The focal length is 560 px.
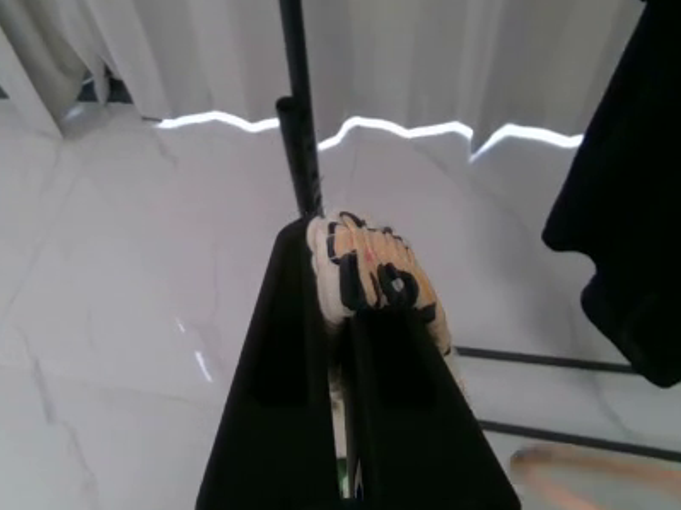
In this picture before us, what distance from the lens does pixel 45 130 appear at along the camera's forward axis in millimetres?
1599

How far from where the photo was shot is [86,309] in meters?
1.287

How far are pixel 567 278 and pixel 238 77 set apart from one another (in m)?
0.973

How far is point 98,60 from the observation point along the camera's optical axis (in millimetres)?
1523

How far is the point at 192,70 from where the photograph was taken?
1.512 metres

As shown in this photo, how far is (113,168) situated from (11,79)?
36.9 centimetres

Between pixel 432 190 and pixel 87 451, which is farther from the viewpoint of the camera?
pixel 432 190

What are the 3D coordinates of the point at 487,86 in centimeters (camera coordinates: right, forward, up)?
(34.7, 137.3, 40.5)

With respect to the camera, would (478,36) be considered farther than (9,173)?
No

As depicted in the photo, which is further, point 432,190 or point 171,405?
point 432,190

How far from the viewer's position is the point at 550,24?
4.157 ft

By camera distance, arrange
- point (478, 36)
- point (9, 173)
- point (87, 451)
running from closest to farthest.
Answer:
point (87, 451)
point (478, 36)
point (9, 173)

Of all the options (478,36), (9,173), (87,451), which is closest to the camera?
(87,451)

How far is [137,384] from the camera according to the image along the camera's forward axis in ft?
3.889

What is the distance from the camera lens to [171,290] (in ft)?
4.320

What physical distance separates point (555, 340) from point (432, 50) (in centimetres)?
72.7

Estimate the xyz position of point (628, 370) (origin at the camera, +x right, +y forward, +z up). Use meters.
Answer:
(0.571, 1.179, -0.232)

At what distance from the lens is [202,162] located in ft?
5.069

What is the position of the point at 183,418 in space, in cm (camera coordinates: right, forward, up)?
(-33.3, 114.7, -34.8)

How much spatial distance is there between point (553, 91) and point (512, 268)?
1.508 ft

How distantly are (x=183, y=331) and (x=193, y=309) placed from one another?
0.200 ft

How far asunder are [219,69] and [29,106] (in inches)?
22.89

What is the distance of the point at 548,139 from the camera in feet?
5.044
